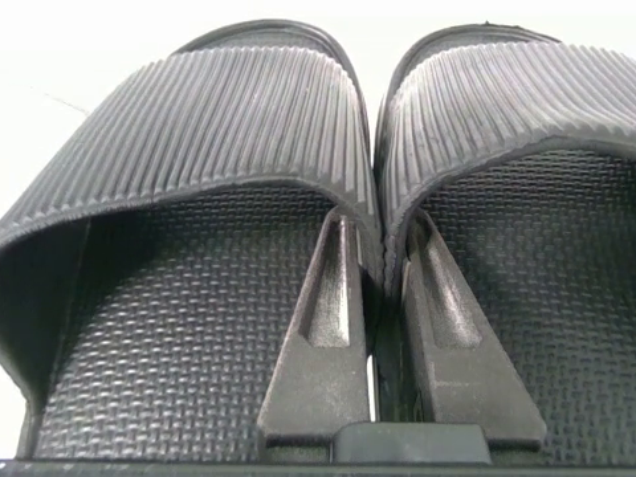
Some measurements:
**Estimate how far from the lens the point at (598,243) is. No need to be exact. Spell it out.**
Six inches

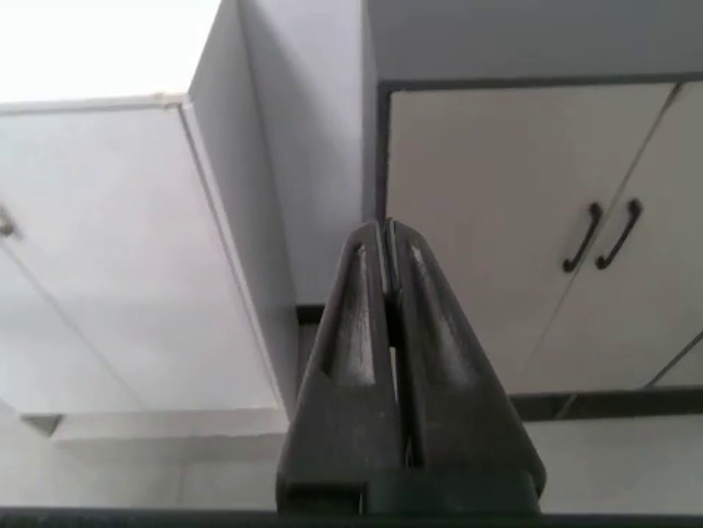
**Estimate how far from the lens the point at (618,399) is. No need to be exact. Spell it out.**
Forty-five inches

